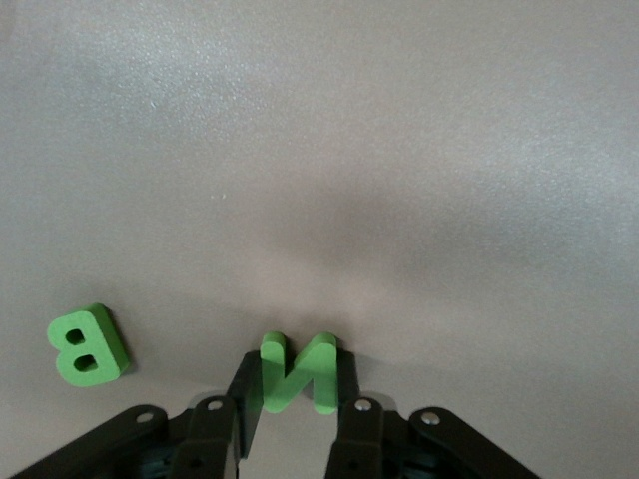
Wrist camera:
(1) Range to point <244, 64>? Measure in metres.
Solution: Approximately 0.133 metres.
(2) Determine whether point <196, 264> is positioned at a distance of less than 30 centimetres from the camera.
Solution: yes
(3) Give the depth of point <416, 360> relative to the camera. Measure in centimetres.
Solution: 15.6 centimetres, roughly.
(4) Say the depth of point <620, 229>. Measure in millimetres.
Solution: About 140 millimetres from the camera.
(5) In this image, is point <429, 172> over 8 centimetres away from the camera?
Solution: yes
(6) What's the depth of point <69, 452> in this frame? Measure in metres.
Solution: Around 0.095 metres.
